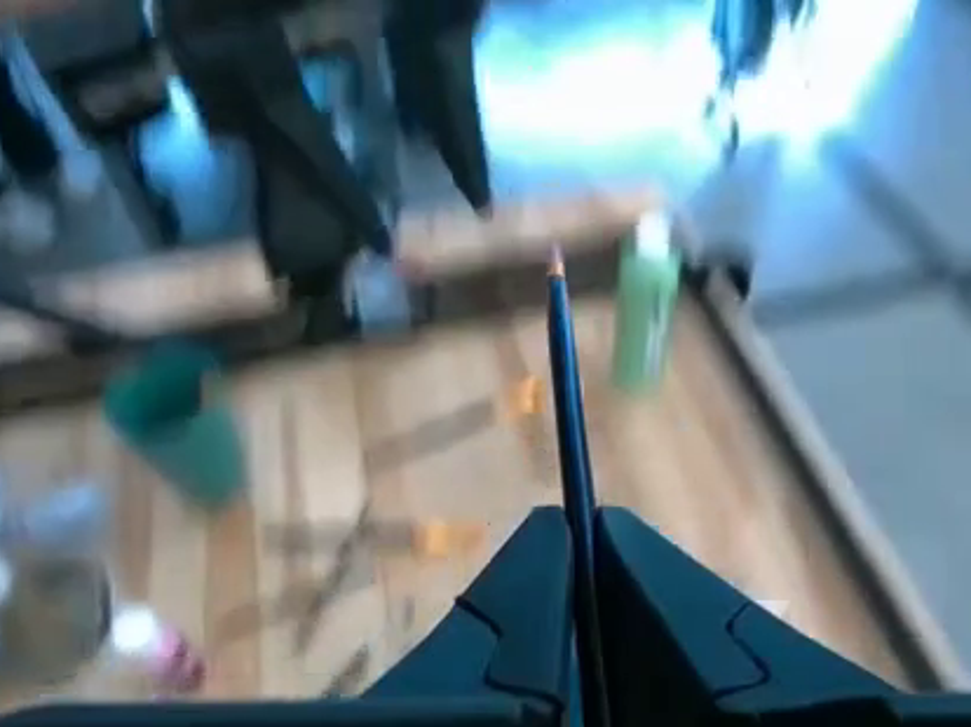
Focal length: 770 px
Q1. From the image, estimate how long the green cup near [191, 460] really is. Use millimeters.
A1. It comes to about 131 mm.

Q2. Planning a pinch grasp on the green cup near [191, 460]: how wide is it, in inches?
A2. About 2.9 in.

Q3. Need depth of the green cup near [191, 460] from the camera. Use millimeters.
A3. It's about 596 mm away.

